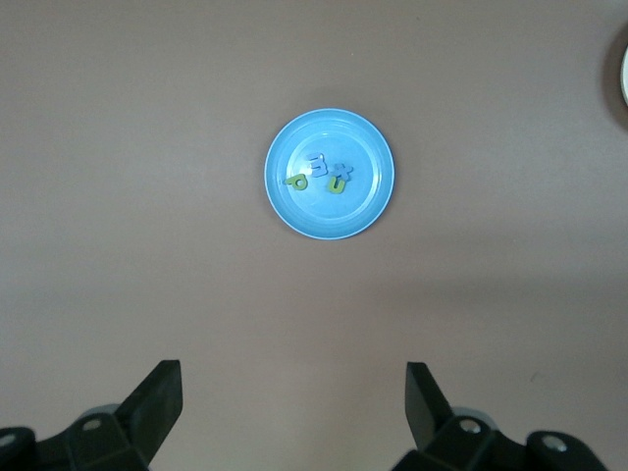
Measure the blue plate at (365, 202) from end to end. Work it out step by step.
Actual size: about 20.1 cm
Opposite edges: (329, 109), (329, 239)
Size in pixels = 239 - 109 = 130 px
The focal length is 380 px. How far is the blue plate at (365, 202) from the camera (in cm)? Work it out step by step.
Distance = focal length * actual size / size in pixels = 380 * 20.1 / 130 = 58.8 cm
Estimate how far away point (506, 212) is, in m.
0.600
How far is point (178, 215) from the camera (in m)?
0.631
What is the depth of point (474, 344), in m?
0.627
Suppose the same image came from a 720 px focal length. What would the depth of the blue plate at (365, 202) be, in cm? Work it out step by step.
Distance = focal length * actual size / size in pixels = 720 * 20.1 / 130 = 111.3 cm
